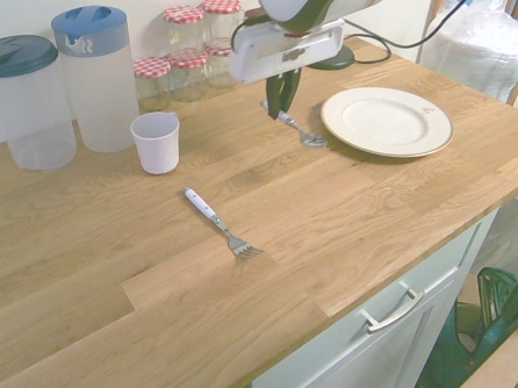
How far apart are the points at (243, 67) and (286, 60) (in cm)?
8.0
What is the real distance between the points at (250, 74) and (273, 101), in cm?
10.2
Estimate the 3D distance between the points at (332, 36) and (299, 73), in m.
0.08
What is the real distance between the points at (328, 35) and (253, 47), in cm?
14.6
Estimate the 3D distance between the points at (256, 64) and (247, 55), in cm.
2.5
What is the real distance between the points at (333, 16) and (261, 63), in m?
0.17
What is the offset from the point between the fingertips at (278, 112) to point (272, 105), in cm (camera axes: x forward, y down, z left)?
-1.8, -1.0, 1.2
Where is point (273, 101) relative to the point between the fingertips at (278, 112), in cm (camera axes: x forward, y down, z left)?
-2.9, -1.5, 1.1
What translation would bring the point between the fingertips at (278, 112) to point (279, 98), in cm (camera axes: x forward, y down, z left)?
-3.9, -2.0, 0.2
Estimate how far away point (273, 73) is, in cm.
70.0
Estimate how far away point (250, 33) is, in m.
0.64
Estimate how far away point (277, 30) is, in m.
0.65
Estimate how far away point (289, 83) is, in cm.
74.2
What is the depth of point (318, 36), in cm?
70.6
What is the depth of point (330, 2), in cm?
48.4
